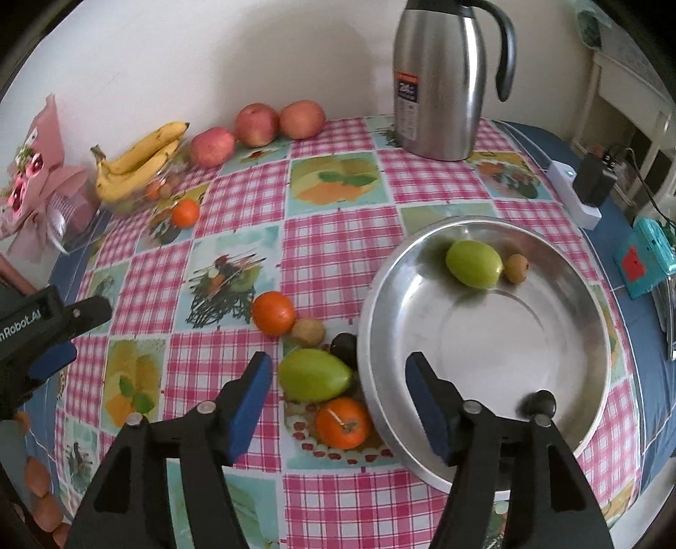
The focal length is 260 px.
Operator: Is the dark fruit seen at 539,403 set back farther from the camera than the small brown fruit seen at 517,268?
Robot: No.
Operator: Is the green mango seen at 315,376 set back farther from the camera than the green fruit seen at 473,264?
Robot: No.
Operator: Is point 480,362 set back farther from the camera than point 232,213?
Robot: No.
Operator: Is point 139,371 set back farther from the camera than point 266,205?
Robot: No.
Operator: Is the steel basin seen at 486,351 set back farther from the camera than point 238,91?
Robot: No.
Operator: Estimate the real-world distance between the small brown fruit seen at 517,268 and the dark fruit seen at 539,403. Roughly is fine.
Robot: 12 centimetres.
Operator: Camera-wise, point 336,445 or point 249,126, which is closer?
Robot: Point 336,445.
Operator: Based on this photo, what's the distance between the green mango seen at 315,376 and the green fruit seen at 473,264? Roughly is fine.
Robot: 15 centimetres.
